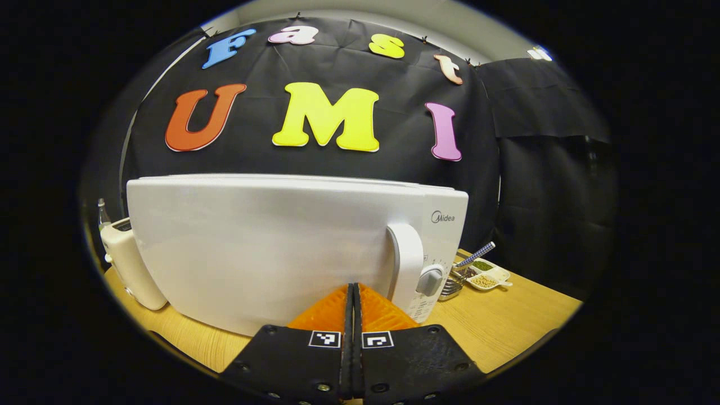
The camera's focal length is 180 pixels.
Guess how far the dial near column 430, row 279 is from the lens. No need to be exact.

161 mm

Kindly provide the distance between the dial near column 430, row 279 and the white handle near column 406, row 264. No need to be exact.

72 mm

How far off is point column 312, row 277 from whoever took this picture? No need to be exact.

131 mm

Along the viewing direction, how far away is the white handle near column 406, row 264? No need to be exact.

116 mm

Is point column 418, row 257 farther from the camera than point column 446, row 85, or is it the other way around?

Point column 446, row 85

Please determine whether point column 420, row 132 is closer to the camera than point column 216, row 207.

No

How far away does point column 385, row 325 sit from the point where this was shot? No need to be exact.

79 mm

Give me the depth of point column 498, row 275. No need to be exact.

324 mm

